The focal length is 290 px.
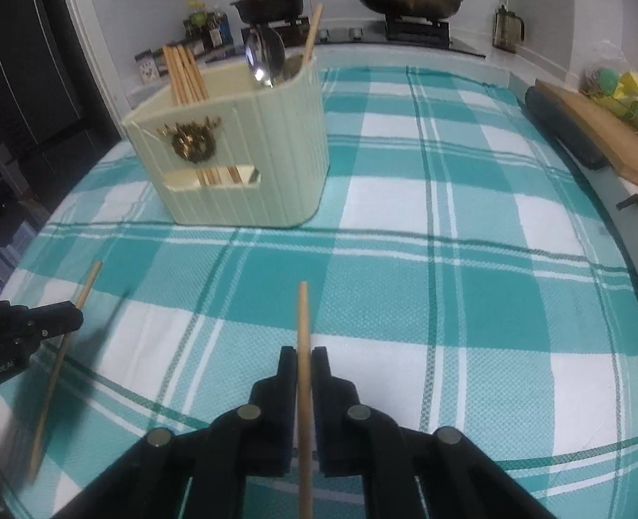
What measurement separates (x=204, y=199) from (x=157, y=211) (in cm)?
10.1

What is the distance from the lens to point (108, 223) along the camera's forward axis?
0.984 feet

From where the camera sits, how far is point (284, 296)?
8.19 inches

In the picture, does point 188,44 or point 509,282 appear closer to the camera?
point 509,282

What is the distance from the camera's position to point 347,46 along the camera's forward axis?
55.1cm

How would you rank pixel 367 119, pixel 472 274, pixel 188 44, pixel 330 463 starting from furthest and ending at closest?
pixel 188 44, pixel 367 119, pixel 472 274, pixel 330 463

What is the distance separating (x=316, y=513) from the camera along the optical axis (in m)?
0.11

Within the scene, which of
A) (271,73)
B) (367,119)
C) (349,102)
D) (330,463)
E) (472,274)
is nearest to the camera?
(330,463)

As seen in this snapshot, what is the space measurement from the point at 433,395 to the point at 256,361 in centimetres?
11.4

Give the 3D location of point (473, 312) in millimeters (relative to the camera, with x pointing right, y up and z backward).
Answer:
(109, -35, -183)

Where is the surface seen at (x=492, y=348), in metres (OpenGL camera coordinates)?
(0.117, -0.057, -0.164)

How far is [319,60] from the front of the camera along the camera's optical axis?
539 mm

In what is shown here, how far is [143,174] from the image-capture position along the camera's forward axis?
0.36 m

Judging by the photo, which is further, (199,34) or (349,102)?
(199,34)

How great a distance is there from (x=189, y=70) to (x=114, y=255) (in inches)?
8.62

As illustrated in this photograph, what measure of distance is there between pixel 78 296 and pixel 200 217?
16.4cm

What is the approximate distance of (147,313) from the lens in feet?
0.68

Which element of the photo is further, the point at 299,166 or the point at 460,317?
the point at 299,166

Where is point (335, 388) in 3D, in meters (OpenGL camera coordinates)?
(0.005, -0.040, -0.086)

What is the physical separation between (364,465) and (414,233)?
0.658 feet

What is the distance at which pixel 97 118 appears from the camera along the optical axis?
62.6 centimetres

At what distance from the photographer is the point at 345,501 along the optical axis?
0.387 feet
